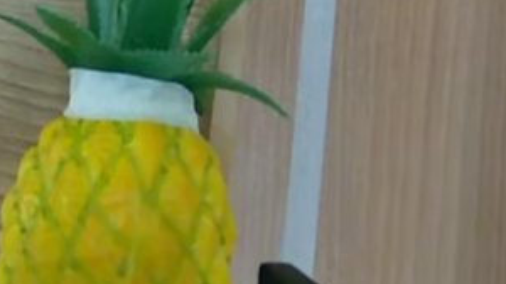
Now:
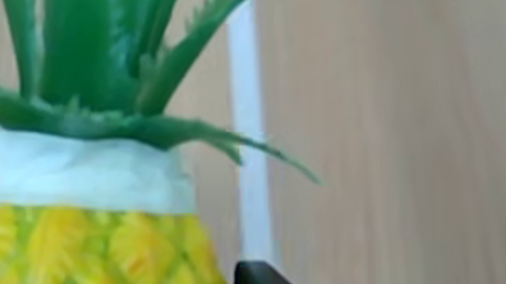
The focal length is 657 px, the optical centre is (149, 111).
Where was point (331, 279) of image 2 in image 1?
[398, 12]
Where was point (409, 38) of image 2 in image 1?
out of view
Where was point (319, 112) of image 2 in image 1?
out of view
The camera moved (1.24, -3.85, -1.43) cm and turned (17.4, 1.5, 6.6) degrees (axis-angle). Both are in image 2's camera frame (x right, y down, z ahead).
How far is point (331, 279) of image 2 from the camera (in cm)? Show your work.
Same point in image 1: (398, 12)
Lens distortion: small
Corrected for the turn = (398, 12) rotated by (-17.4, -1.5, -6.6) degrees = (376, 186)
Shift in y = 186 - 279 = -93 px
Pixels from centre = 186 - 111 = 75 px
Depth = (focal length * move down - pixels from centre * move ahead) / shift = (657 * (-3.85) - 75 * (-1.43)) / (-93) = (-2529.45 - (-107.25)) / (-93) = -2422.2 / (-93) = 26.0 cm
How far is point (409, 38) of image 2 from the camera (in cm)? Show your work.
Same point in image 1: out of view, so can't triangulate
Estimated depth: about 31.6 cm
